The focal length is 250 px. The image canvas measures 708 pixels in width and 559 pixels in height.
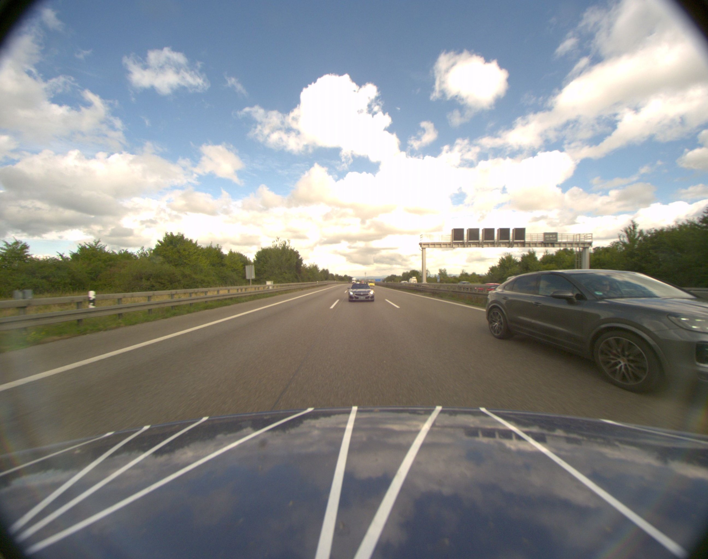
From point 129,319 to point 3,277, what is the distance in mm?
23478

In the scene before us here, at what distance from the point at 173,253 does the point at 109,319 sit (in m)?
22.3

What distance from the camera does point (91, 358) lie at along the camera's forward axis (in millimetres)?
5640

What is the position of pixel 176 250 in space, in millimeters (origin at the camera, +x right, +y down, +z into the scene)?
(-20081, -3580, 27841)

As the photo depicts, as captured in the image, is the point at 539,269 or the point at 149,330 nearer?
the point at 149,330

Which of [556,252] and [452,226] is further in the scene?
[556,252]

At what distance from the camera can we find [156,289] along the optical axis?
74.2ft

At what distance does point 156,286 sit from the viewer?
23105 mm

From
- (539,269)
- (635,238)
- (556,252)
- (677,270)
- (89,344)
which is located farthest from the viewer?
(556,252)

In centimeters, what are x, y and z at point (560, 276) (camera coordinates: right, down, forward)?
(3548, -93, 4298)

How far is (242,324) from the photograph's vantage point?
379 inches

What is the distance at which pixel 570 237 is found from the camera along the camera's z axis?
30.8 m

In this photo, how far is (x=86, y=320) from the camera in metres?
7.82

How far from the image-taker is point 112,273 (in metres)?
27.9

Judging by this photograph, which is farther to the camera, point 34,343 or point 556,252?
point 556,252

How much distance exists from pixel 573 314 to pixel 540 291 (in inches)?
76.9

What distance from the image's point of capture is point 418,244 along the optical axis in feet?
104

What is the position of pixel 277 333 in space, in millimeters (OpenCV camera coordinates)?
(-2462, 1637, 7901)

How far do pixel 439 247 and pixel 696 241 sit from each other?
90.8 ft

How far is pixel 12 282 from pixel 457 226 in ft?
144

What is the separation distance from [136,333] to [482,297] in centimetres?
1093

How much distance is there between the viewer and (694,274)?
25.2m

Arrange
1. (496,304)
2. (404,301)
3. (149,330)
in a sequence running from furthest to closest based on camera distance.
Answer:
(404,301) > (149,330) > (496,304)
